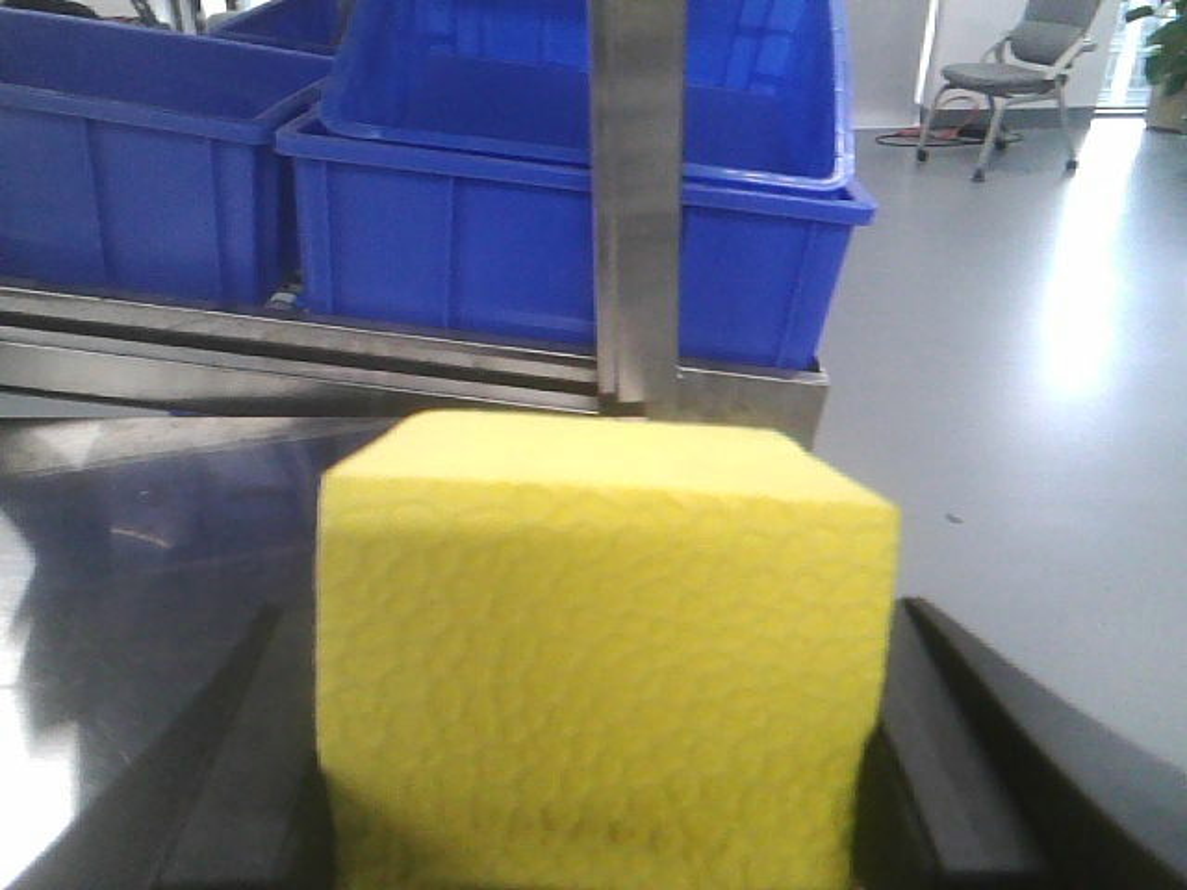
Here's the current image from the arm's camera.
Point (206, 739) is 10.6 in above the table.
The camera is 13.3 in above the table.
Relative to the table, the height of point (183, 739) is 10.6 in.
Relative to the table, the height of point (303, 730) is 10.6 in.
